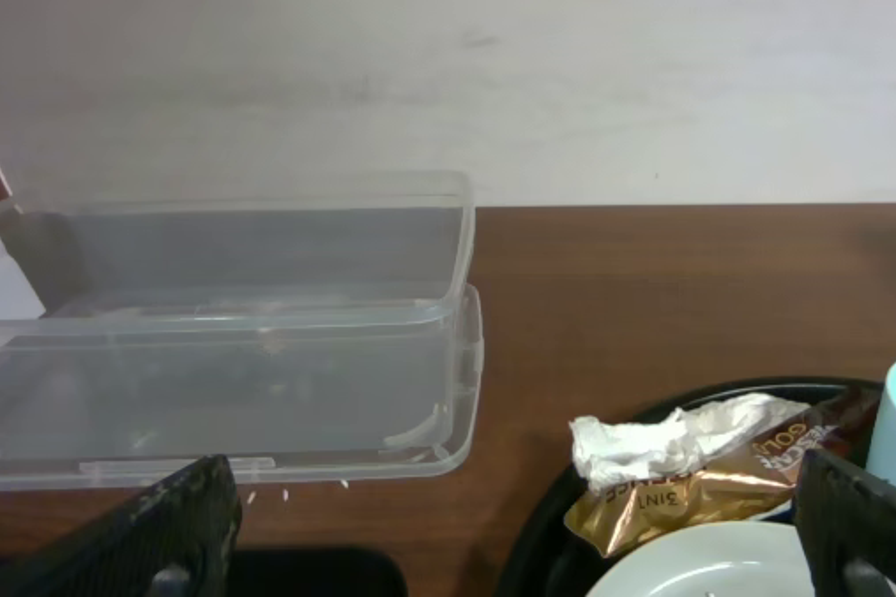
### tcp to the plate at (728,559) along the approach axis, how far
a) 0.101 metres
b) 0.049 metres
c) 0.209 metres
d) 0.024 metres
a

### the 3d offset from hand to the shallow black tray at (557,567) in hand frame
a) right 0.017 metres / up 0.153 metres / forward 0.100 metres
b) right 0.017 metres / down 0.153 metres / forward 0.100 metres
b

### can u tell if the plate at (728,559) is left or right of gripper
a) left
b) right
b

